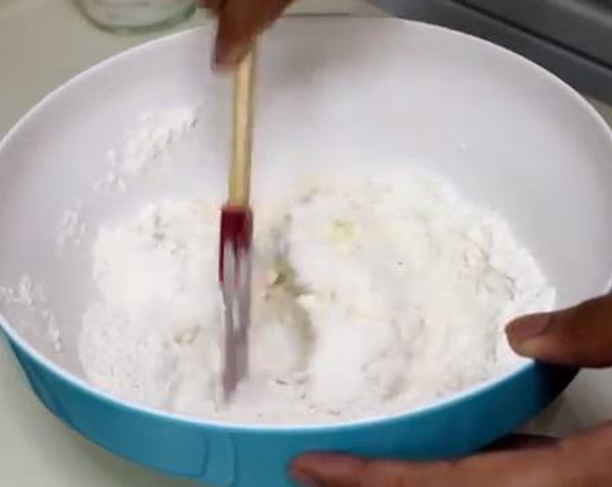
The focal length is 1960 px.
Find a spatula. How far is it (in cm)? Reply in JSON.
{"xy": [238, 232], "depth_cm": 80.6}
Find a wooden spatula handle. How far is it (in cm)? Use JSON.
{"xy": [243, 131], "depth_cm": 79.9}
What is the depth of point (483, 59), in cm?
87.1
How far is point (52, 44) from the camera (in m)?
1.026
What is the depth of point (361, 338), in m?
0.825
